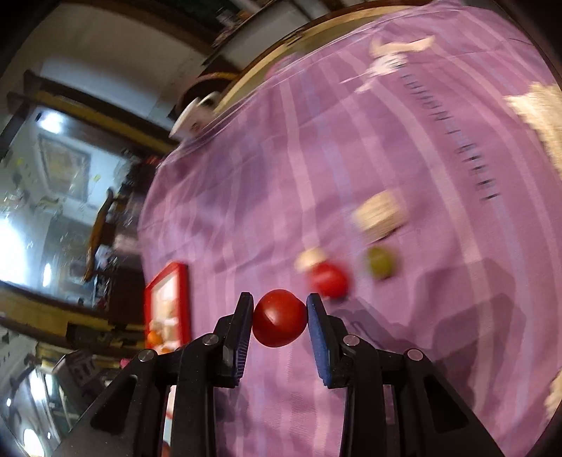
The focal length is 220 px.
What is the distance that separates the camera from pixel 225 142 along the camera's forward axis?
41.1 cm

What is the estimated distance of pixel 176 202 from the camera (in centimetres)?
45.7

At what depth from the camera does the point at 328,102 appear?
237 millimetres

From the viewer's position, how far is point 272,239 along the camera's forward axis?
0.782 feet

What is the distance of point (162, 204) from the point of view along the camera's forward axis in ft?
1.618

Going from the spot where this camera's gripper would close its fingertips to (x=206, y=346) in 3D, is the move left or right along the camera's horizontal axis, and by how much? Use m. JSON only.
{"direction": "left", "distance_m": 0.029}

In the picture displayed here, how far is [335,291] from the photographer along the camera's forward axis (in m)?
0.157

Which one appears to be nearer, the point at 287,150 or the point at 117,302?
the point at 287,150

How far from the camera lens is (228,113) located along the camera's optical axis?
410 millimetres

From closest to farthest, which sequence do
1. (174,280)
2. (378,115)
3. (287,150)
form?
(378,115) < (287,150) < (174,280)

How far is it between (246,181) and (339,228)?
0.583 feet

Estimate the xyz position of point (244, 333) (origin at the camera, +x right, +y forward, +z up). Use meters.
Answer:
(-0.014, 0.089, -0.040)

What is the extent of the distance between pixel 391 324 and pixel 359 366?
0.093 meters

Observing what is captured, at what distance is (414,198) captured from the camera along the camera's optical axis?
143 mm

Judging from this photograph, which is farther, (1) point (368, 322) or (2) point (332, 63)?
(2) point (332, 63)

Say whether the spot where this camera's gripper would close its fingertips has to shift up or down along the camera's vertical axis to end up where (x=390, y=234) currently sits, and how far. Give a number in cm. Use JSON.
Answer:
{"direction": "up", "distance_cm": 4.3}

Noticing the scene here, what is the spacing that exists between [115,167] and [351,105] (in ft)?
5.792

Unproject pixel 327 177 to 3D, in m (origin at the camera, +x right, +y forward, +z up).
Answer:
(0.051, 0.208, 0.066)

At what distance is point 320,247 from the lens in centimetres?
19.5

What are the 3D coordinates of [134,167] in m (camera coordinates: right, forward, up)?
(-1.066, 1.278, 0.556)

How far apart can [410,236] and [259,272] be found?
0.525 feet

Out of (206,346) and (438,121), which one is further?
(438,121)

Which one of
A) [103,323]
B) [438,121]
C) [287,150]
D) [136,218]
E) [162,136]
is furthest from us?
[162,136]

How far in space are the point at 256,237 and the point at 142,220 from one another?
42.4 centimetres

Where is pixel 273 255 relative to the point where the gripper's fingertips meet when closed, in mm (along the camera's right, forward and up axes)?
(-5, 103, 23)

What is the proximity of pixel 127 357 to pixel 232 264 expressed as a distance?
4.547 ft

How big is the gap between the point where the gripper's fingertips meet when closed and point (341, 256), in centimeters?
7.7
